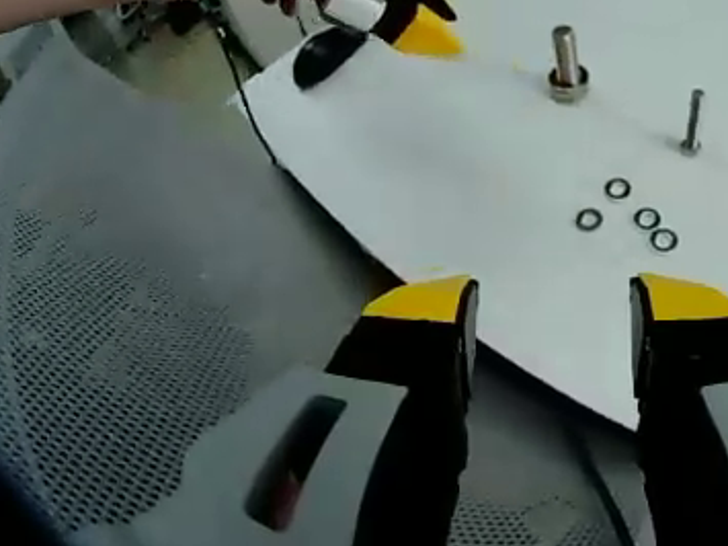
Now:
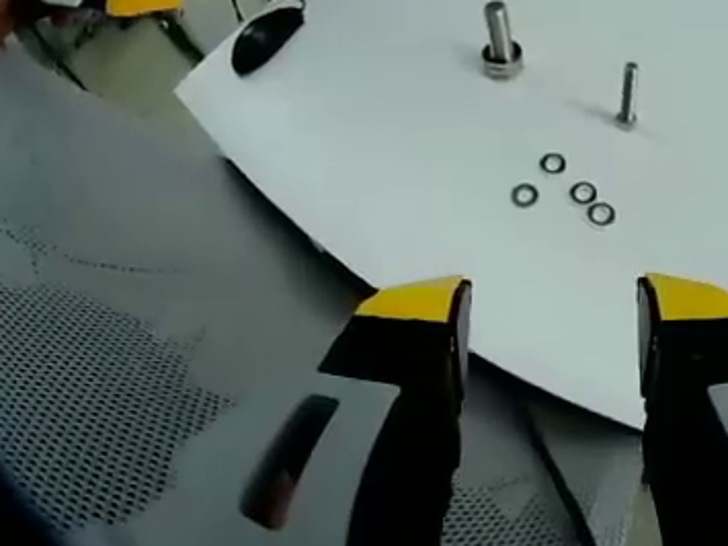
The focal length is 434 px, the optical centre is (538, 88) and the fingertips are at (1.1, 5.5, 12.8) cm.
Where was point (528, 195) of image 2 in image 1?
[593, 219]
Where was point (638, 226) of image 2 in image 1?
[700, 252]
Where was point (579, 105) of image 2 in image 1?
[644, 131]
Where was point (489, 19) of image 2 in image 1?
[556, 43]
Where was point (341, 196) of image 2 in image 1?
[401, 212]
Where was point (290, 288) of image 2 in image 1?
[342, 299]
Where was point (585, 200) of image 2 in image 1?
[648, 225]
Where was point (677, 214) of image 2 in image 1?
out of view
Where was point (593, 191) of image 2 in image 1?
[656, 217]
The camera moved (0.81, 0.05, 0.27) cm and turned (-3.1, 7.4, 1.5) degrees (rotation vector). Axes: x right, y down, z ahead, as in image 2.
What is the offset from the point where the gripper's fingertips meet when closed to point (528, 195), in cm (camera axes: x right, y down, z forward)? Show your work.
In image 1: (593, 219)
Lens distortion: too large to triangulate
Estimated depth: about 29.6 cm
Right of the camera = (x - centre x) * depth / focal length = (528 - 538) * 29.6 / 434 = -0.7 cm
Down from the camera = (y - centre y) * depth / focal length = (195 - 88) * 29.6 / 434 = 7.3 cm
Offset = (right, down, depth) - fingertips = (-0.7, 7.3, 29.6) - (1.1, 5.5, 12.8) = (-1.8, 1.8, 16.8) cm
Between the fingers? no
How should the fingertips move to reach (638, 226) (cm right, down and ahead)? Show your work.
In image 1: (700, 252)
Lens distortion: too large to triangulate
Estimated depth: about 27.1 cm
Right of the camera: about 6.6 cm
Down from the camera: about 9.1 cm
Offset = (right, down, depth) - fingertips = (6.6, 9.1, 27.1) - (1.1, 5.5, 12.8) = (5.5, 3.6, 14.3) cm
Between the fingers? no
